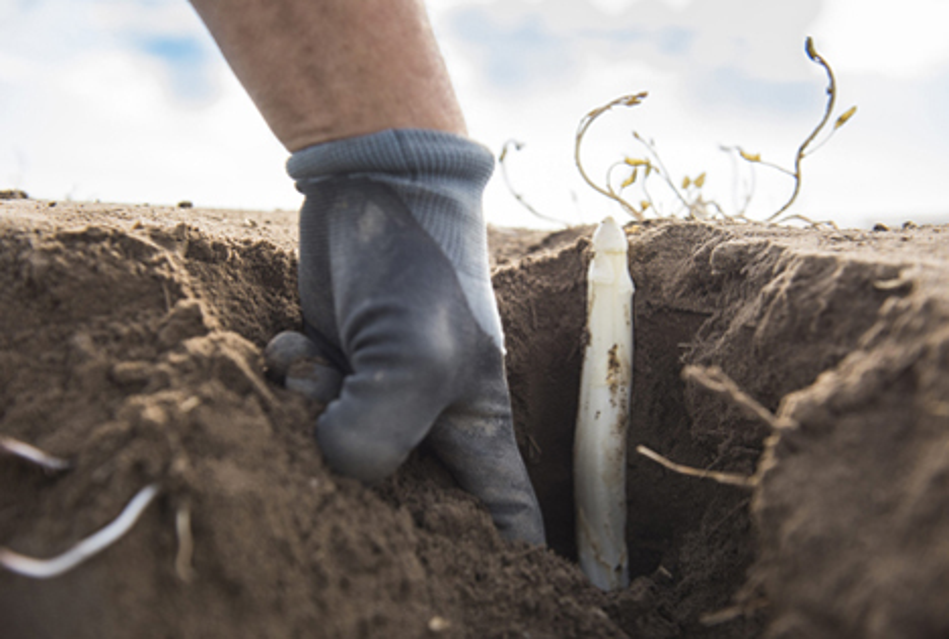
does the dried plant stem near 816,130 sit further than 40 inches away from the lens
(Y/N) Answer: N.
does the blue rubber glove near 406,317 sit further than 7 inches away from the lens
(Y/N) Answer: Y.
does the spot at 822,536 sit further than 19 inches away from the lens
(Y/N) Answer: N.
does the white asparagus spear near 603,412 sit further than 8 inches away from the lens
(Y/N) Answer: Y.
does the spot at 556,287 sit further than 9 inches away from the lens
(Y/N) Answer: Y.
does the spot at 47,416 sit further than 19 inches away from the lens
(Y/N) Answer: N.
